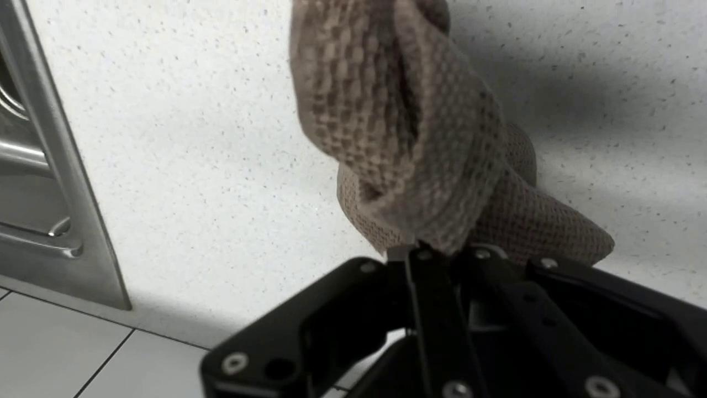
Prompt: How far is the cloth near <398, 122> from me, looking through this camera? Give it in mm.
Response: 116 mm

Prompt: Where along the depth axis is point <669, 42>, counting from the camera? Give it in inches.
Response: 8.8 in

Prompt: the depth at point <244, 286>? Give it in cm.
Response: 43.8 cm

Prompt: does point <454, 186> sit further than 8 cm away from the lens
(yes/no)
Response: yes

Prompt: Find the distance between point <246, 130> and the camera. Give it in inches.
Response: 12.9 in

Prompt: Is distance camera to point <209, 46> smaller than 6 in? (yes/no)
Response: no

